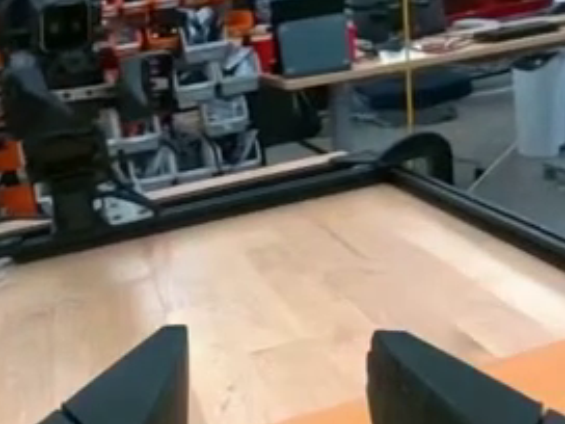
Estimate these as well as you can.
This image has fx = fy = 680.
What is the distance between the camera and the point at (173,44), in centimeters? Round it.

approx. 223cm

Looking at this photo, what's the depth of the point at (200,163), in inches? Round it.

approx. 95in

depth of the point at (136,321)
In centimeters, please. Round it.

approx. 54cm

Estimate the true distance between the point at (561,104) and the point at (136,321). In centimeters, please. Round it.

approx. 345cm

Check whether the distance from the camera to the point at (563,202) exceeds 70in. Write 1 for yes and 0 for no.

1

